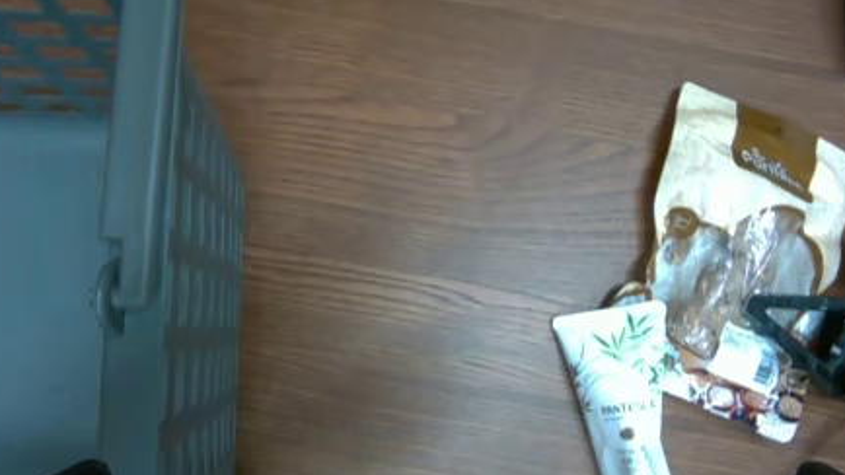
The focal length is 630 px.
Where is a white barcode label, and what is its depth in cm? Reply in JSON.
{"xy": [742, 363], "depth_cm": 43.3}
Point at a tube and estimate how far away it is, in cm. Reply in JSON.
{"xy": [622, 357], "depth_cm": 43.0}
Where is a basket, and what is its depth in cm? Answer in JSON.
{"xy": [30, 187], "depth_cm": 44.0}
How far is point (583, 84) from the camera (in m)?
0.48
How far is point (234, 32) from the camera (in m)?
0.46
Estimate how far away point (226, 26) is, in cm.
46.4
